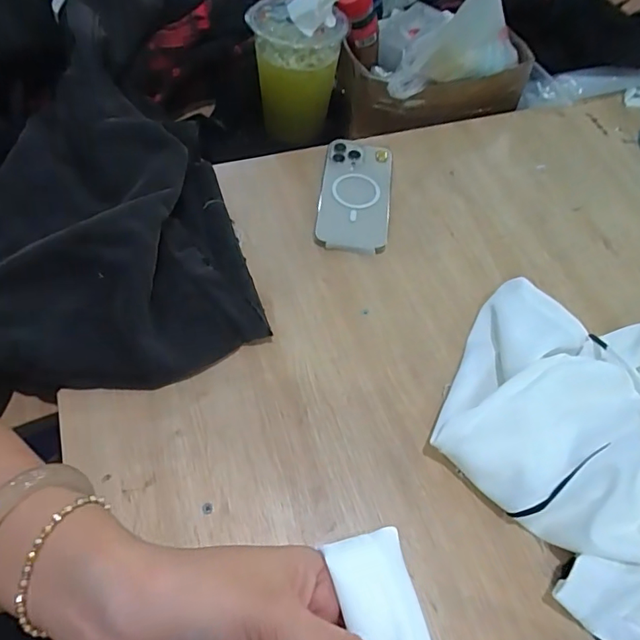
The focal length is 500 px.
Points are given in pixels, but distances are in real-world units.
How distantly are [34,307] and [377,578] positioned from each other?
36.2 centimetres

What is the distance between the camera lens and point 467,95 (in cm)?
64.0

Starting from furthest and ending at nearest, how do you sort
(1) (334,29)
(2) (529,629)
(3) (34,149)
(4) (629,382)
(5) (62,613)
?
(1) (334,29) → (3) (34,149) → (4) (629,382) → (2) (529,629) → (5) (62,613)

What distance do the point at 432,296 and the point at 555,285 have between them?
0.14 m

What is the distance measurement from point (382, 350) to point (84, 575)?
12.34 inches

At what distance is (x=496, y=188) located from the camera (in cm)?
58.4

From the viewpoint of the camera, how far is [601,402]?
39.8cm

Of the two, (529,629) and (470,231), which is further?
(470,231)

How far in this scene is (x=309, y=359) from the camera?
1.495 ft

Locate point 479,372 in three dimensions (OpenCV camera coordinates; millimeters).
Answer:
(142, 47, 445)

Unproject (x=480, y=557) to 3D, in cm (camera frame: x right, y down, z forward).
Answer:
(12.1, 17.9, 37.6)

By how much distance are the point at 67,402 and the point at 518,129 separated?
2.031 ft

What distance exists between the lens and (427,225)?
1.800 feet

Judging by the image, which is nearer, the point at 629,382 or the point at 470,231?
the point at 629,382

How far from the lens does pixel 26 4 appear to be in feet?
1.91

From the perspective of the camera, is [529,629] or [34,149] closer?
[529,629]

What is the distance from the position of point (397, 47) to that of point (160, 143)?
1.052 ft

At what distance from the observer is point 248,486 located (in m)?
0.39

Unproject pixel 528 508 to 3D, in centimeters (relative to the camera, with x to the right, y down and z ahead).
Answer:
(15.3, 13.8, 36.6)

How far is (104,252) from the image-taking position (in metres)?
0.43

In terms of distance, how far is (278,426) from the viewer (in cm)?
41.9

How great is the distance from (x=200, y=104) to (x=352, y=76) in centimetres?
22.8

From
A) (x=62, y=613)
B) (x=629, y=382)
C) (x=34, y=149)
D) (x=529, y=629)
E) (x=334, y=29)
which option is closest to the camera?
(x=62, y=613)
